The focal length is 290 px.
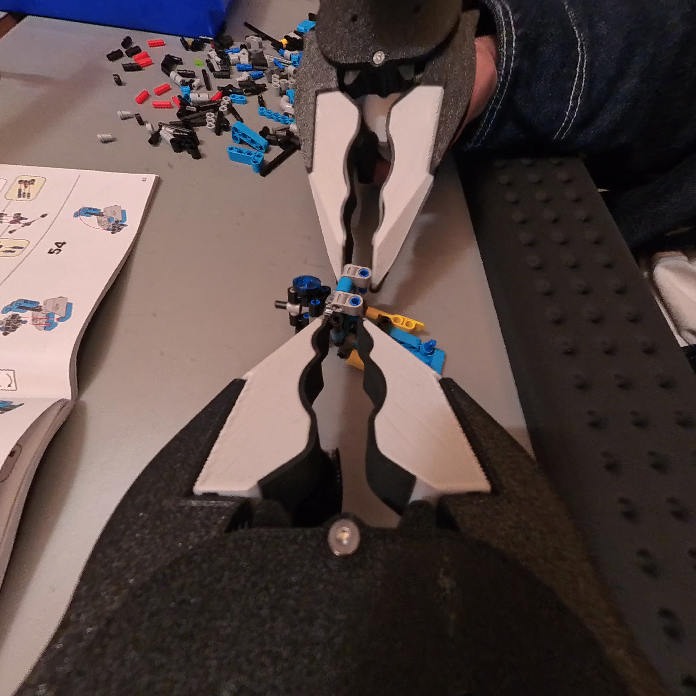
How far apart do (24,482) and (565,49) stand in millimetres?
402

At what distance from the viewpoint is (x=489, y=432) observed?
76 mm

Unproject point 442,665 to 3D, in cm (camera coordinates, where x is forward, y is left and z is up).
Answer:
(3.9, -1.2, -4.2)

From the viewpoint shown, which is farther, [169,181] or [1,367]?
[169,181]

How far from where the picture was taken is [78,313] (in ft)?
0.553

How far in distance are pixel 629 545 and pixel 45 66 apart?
1.891ft

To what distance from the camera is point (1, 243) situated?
19.2 cm

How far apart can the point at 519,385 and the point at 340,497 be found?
130mm

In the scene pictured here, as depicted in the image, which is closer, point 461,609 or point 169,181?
point 461,609

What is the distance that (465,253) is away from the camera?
0.763ft

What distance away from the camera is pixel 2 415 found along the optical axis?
0.139 metres

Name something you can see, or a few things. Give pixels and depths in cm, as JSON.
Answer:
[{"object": "round silver screw", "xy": [343, 536], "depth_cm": 5.3}, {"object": "dark blue denim sleeve", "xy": [587, 75], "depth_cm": 20.5}]

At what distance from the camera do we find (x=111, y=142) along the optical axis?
0.248 meters

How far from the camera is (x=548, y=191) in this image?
0.764 feet

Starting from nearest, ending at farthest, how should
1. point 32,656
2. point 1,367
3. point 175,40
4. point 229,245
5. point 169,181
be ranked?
point 32,656 < point 1,367 < point 229,245 < point 169,181 < point 175,40

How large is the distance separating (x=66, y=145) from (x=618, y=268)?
434mm

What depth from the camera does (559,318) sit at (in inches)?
7.33

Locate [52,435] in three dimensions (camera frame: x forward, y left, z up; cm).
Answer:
(14.8, 15.0, -4.5)
